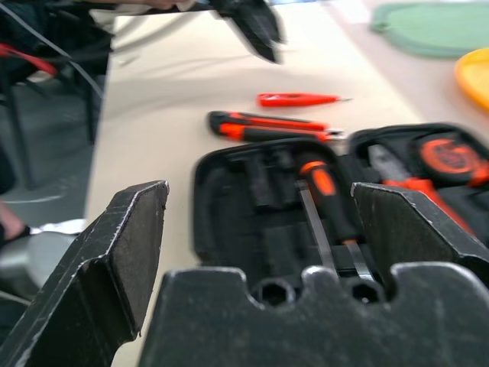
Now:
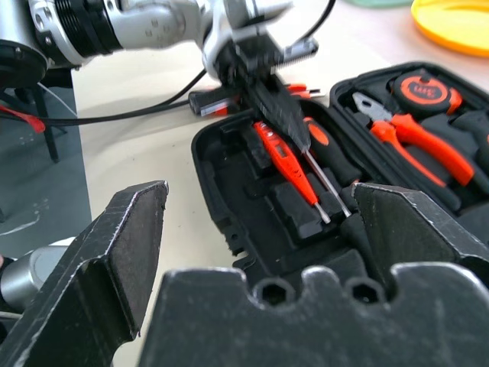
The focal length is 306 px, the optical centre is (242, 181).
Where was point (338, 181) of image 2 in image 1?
[332, 236]
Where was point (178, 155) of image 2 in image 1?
[183, 173]
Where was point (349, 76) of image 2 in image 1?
[373, 126]
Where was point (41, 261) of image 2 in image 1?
[42, 247]
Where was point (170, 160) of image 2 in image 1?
[174, 177]
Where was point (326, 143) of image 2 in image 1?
[330, 193]
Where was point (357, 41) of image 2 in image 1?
[393, 89]
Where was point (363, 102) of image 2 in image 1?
[378, 156]
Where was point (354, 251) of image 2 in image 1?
hidden
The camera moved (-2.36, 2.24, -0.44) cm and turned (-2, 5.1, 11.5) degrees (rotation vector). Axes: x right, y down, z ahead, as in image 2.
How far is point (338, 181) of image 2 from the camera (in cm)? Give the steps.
In image 1: (332, 236)
Lens distortion: small
Without the rotation = (332, 236) rotated by (2, -5.1, -11.5) degrees = (311, 208)
Shift in x = 311 - 338 = -27 px
Pixels from centre = 311 - 242 = 69 px
Depth = (focal length * move right - pixels from centre * move ahead) / shift = (306 * (-2.36) - 69 * (-0.44)) / (-27) = (-722.16 - (-30.36)) / (-27) = -691.8 / (-27) = 25.6 cm
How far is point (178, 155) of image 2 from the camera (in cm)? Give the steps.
In image 1: (183, 173)
Lens distortion: small
Without the rotation = (183, 173) rotated by (2, -5.1, -11.5) degrees = (153, 177)
Shift in x = 153 - 178 = -25 px
Pixels from centre = 153 - 242 = -89 px
Depth = (focal length * move right - pixels from centre * move ahead) / shift = (306 * (-2.36) - (-89) * (-0.44)) / (-25) = (-722.16 - 39.16) / (-25) = -761.32 / (-25) = 30.5 cm
